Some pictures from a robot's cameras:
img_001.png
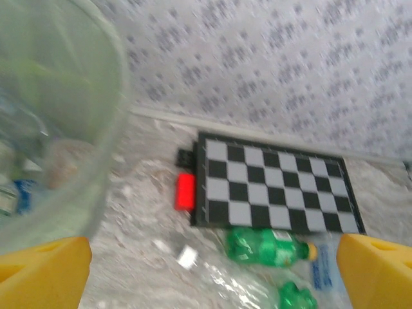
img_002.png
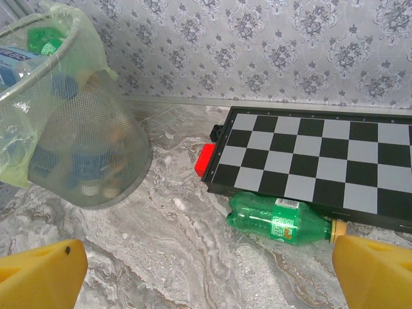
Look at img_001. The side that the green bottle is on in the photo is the right.
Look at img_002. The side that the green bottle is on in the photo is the right.
